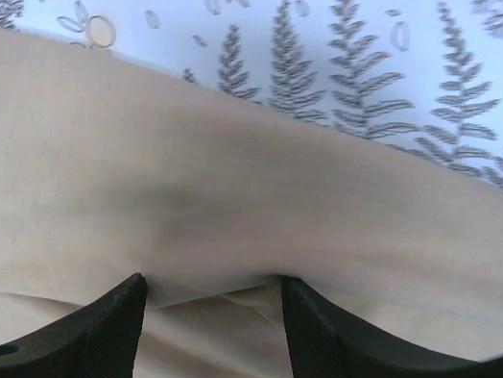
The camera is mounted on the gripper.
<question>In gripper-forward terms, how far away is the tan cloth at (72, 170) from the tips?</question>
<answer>1.1 in</answer>
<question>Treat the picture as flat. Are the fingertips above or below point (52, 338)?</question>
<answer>above</answer>
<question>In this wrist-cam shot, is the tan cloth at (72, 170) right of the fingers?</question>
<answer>no</answer>
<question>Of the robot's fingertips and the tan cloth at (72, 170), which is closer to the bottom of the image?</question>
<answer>the robot's fingertips</answer>
